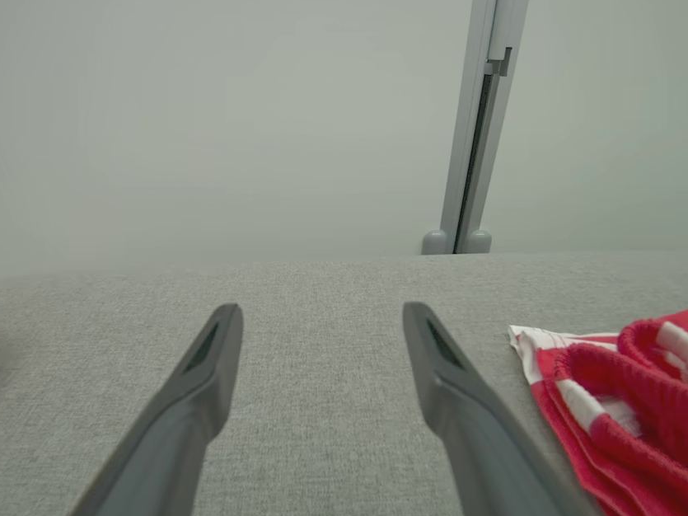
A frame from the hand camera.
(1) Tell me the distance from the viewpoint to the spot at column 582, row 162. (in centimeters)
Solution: Looks like 63.6 centimeters.
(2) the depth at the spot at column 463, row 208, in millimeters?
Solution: 691 millimeters.
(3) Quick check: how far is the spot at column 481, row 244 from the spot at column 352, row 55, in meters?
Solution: Estimated: 0.361 meters.
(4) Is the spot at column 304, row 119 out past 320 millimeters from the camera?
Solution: yes
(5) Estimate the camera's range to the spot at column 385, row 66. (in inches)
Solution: I'd estimate 22.1 inches.
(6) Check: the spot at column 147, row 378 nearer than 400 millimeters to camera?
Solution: yes
